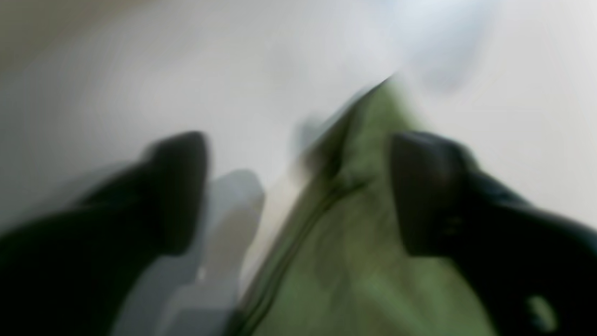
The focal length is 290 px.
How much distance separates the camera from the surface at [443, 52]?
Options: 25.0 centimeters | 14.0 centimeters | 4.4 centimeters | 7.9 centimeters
25.0 centimeters
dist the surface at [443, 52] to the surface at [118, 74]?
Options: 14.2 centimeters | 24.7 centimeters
24.7 centimeters
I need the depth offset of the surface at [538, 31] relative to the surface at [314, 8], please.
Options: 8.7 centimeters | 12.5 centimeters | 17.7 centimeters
8.7 centimeters
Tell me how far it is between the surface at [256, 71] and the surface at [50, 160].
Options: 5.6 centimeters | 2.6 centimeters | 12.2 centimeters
12.2 centimeters
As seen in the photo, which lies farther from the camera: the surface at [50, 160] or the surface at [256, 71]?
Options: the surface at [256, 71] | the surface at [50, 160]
the surface at [256, 71]
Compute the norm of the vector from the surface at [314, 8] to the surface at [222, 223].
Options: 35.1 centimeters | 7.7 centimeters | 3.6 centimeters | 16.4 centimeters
16.4 centimeters
